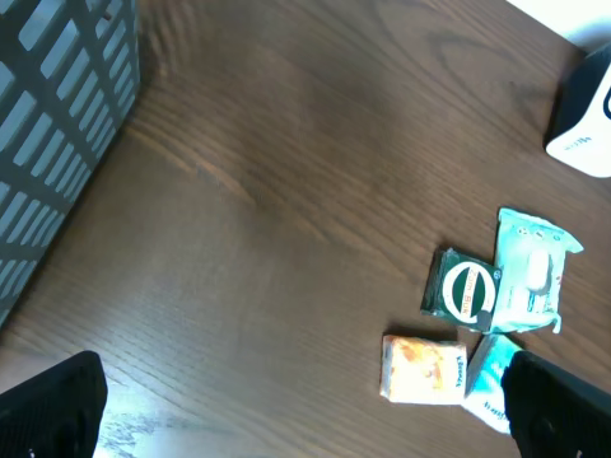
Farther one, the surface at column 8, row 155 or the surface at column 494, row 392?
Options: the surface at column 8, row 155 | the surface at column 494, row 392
the surface at column 494, row 392
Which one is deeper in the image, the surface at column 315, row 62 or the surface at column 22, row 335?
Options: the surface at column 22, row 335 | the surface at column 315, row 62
the surface at column 315, row 62
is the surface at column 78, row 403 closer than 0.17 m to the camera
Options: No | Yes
Yes
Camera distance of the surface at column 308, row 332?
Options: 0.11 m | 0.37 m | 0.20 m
0.37 m
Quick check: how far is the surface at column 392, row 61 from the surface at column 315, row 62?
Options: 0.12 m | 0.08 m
0.08 m
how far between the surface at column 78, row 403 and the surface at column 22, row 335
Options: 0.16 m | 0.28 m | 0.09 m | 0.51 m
0.28 m
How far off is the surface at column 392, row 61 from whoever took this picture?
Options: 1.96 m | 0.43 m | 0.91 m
0.43 m
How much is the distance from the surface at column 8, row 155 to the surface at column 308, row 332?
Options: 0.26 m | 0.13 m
0.26 m
